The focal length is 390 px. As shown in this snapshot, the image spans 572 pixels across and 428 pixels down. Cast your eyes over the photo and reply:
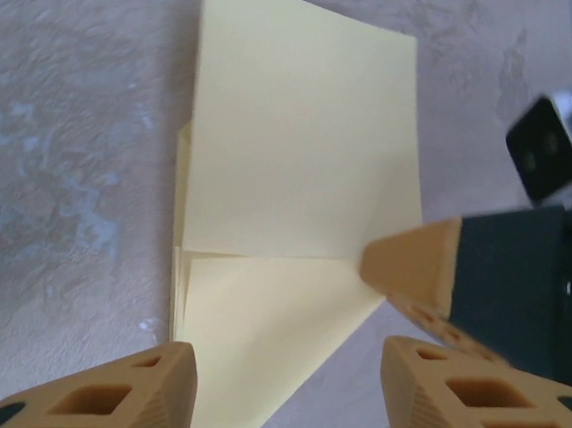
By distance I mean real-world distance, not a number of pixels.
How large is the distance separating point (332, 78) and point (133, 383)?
0.147 m

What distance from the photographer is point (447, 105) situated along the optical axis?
0.911ft

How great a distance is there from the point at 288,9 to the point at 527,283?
14.7 centimetres

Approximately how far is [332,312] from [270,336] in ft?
0.089

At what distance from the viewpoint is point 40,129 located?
0.119 metres

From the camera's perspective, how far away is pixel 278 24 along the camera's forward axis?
0.554ft

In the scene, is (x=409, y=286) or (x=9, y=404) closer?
(x=9, y=404)

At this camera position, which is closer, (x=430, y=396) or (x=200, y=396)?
(x=430, y=396)

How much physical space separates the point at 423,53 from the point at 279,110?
150mm

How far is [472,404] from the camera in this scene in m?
0.074

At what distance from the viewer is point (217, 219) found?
14.9 cm

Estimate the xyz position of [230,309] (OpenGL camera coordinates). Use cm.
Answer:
(-2.2, -3.7, -15.1)

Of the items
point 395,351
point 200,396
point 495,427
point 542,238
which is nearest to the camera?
point 495,427

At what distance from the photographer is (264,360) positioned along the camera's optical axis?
6.16 inches

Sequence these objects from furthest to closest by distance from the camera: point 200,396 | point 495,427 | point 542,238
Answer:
point 200,396, point 542,238, point 495,427

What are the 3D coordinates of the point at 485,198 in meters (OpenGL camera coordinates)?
(0.161, 0.012, -0.313)

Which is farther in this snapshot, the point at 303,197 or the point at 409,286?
the point at 303,197

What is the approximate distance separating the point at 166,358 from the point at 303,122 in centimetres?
11.3

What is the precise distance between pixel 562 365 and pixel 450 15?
25.6cm

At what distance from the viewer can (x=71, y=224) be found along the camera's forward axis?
12.4 centimetres

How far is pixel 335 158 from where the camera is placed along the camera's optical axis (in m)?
0.168

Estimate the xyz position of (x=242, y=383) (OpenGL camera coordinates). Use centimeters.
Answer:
(-1.7, -6.8, -15.5)

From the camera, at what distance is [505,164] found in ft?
1.111
